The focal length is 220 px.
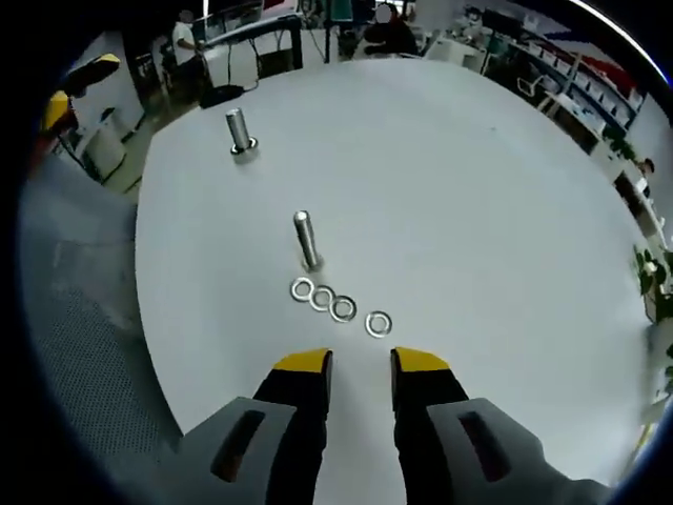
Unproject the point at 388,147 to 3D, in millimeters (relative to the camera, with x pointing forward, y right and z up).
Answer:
(247, 42, 126)

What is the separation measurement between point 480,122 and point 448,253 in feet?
1.065

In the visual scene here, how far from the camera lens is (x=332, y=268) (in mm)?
170

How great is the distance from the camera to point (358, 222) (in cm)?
19.1

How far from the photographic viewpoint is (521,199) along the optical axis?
8.81 inches

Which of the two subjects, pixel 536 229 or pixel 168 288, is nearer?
pixel 168 288

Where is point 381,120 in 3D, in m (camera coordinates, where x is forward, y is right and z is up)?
(0.283, 0.039, 0.191)

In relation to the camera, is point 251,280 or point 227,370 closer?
point 227,370

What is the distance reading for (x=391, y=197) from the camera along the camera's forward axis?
0.680 ft

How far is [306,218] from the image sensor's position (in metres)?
0.118

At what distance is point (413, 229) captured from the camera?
19.0cm

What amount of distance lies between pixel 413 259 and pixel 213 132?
0.362 metres

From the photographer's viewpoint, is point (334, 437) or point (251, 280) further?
point (251, 280)

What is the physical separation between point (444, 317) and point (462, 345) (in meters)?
0.027

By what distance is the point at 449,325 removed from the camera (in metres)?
0.151

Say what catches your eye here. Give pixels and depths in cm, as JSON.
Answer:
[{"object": "stud", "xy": [306, 240], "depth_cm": 13.4}]

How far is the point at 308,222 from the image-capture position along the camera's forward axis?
0.403ft

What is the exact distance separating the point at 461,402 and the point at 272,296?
14.1cm
